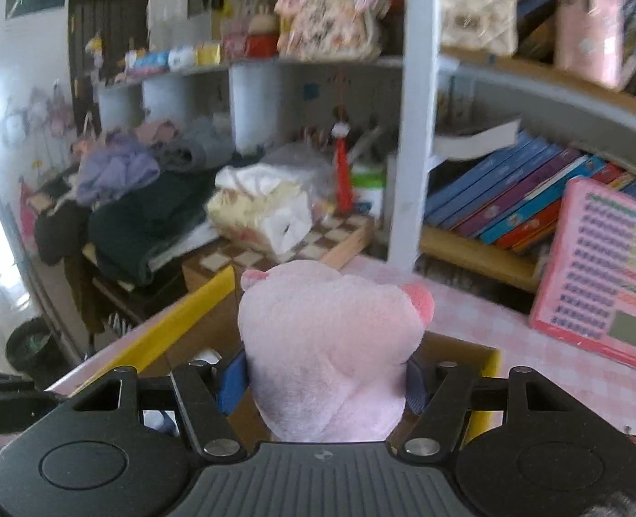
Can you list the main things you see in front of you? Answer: I see a plush toy, an open cardboard box, a row of books, a chequered board, a pile of clothes, shelves and a chequered tablecloth.
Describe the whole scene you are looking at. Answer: My black gripper is holding a soft toy above an open cardboard box on a table with a checked cloth. Behind it are shelves with books and assorted items, and a chequered board with a plastic-wrapped bundle on it. To the left, clothes are piled up in a cluttered room.
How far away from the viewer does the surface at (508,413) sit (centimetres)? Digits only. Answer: 6.2
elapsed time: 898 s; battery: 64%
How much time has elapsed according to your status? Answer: The elapsed time is 898 s.
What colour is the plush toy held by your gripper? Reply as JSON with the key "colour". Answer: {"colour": "pink"}
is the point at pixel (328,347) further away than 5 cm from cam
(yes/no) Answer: Yes
